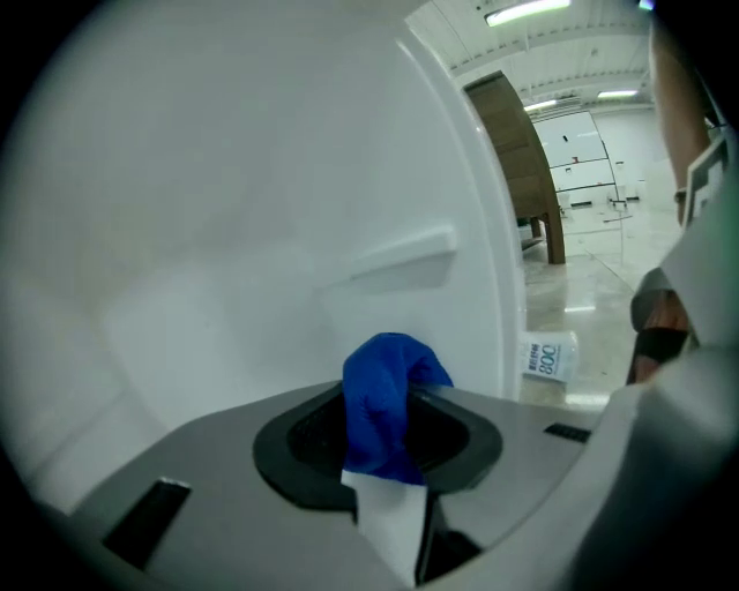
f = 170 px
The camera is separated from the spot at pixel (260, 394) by 0.129 metres.
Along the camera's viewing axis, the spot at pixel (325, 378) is 0.167 metres out.
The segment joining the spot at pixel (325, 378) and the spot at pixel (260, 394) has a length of 0.064 metres.
